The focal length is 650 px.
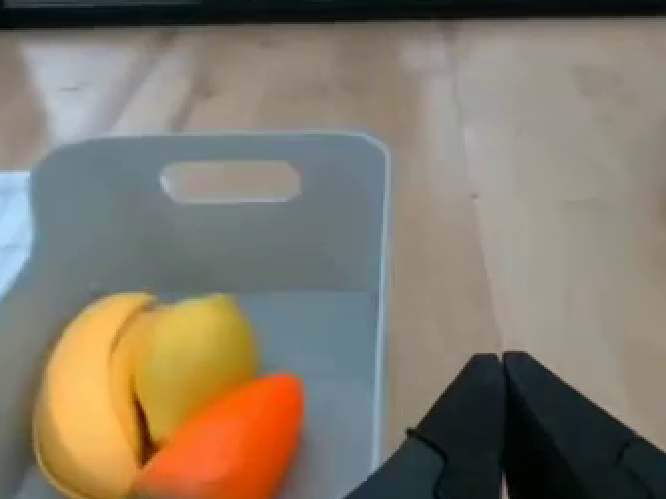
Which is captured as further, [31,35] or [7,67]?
[31,35]

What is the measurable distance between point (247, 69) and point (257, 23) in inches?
4.24

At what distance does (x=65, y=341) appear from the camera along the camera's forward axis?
0.838ft

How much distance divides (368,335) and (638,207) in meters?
0.18

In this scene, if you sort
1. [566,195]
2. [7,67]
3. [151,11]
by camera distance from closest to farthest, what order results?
[566,195], [7,67], [151,11]

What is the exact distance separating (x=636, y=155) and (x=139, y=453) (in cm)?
33.6

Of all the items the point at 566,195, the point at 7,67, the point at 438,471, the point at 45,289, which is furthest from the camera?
the point at 7,67

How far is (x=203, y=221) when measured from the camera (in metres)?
0.30

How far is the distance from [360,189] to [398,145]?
153mm

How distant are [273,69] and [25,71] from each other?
0.650 ft

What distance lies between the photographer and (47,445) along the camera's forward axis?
23.2 centimetres

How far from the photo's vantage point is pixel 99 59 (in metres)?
0.57

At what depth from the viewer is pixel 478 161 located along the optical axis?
0.40 m

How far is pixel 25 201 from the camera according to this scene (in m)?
0.37

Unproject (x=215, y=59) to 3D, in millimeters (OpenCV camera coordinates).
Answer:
(-94, -157, 557)

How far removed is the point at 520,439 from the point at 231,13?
1.989 ft

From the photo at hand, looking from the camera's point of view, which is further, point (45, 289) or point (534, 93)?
point (534, 93)

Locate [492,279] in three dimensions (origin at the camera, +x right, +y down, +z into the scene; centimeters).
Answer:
(8.0, 1.5, 31.5)

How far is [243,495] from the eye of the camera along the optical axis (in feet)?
0.67

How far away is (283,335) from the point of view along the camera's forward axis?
29.3 centimetres

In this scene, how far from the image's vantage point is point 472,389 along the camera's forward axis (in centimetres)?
8.4

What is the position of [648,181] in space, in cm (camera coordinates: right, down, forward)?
(19.3, -4.2, 37.2)

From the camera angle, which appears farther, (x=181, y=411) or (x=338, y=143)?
(x=338, y=143)
